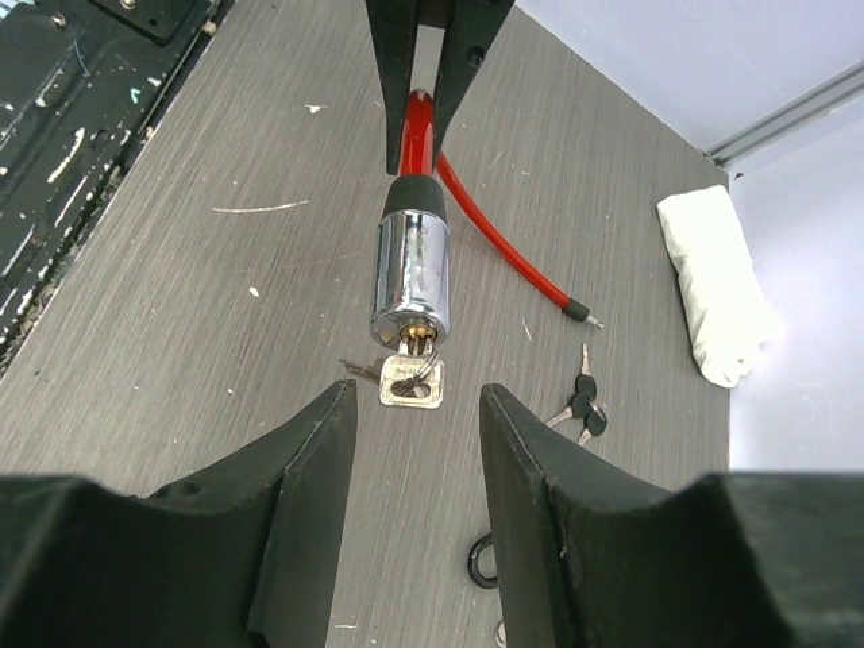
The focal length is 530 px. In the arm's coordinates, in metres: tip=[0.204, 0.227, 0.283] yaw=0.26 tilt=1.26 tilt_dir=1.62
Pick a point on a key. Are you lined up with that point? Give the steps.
Key: at (412, 382)
Going straight down, the gripper lands at: (417, 393)
Error right in the picture ≈ -0.001 m
Error up in the picture ≈ 0.002 m
Picture right, in the arm's axes = (cos(yaw), sin(yaw)) = (cos(0.26), sin(0.26)) = (0.966, 0.257)
Picture up, in the arm's axes = (-sin(yaw), cos(yaw)) = (-0.257, 0.966)
Move = error right · picture right + error up · picture up = -0.001 · (0.966, 0.257) + 0.002 · (-0.257, 0.966) = (-0.001, 0.002) m
New position = tip + move = (0.204, 0.227) + (-0.001, 0.002) = (0.203, 0.229) m
Distance to move = √((-0.001)² + 0.002²) = 0.002 m
Lined up (within 0.02 m)? 0.002 < 0.02, so yes
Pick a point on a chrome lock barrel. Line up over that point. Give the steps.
Chrome lock barrel: at (412, 277)
Going straight down, the gripper lands at: (417, 393)
Error right in the picture ≈ -0.002 m
Error up in the picture ≈ 0.034 m
Picture right, in the arm's axes = (cos(yaw), sin(yaw)) = (cos(0.26), sin(0.26)) = (0.966, 0.257)
Picture up, in the arm's axes = (-sin(yaw), cos(yaw)) = (-0.257, 0.966)
Move = error right · picture right + error up · picture up = -0.002 · (0.966, 0.257) + 0.034 · (-0.257, 0.966) = (-0.011, 0.032) m
New position = tip + move = (0.204, 0.227) + (-0.011, 0.032) = (0.193, 0.259) m
Distance to move = √((-0.011)² + 0.032²) = 0.034 m
Lined up before the move (within 0.02 m)? 0.034 ≥ 0.02, so no
